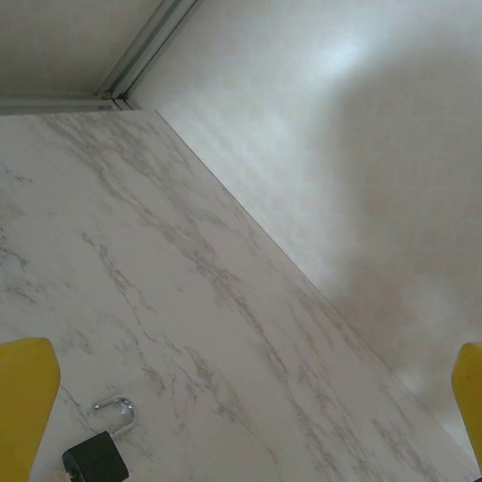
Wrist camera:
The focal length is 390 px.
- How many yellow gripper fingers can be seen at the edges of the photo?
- Two yellow gripper fingers can be seen.
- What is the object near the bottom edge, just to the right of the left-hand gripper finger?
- It looks like a padlock with a dark body and an open metal shackle.
- from the fingertips, is the dark block @ [95, 460] under 40 cm away
- Yes
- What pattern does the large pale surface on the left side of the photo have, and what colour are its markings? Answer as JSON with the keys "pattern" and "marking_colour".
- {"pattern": "marble veining", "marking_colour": "grey"}
